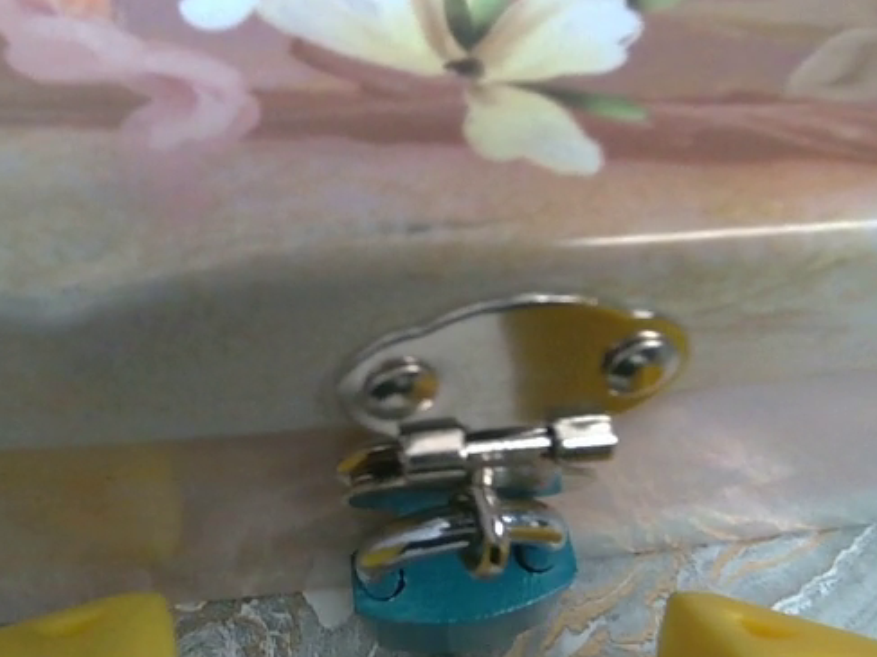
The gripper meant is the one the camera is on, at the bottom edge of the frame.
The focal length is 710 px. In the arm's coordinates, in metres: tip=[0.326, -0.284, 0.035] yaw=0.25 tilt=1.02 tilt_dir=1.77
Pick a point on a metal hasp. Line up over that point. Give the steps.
Metal hasp: pixel (494, 395)
Going straight down, the gripper lands at: (414, 634)
Error right in the picture ≈ 0.003 m
Error up in the picture ≈ 0.007 m
Picture right, in the arm's axes = (cos(yaw), sin(yaw)) = (cos(0.25), sin(0.25)) = (0.969, 0.247)
Picture up, in the arm's axes = (-sin(yaw), cos(yaw)) = (-0.247, 0.969)
Move = error right × picture right + error up × picture up = 0.003 × (0.969, 0.247) + 0.007 × (-0.247, 0.969) = (0.001, 0.008) m
Goal = tip + move = (0.326, -0.284) + (0.001, 0.008) = (0.327, -0.276) m
Distance to move = √(0.001² + 0.008²) = 0.008 m
Already lined up (within 0.02 m)? 0.008 < 0.02, so yes
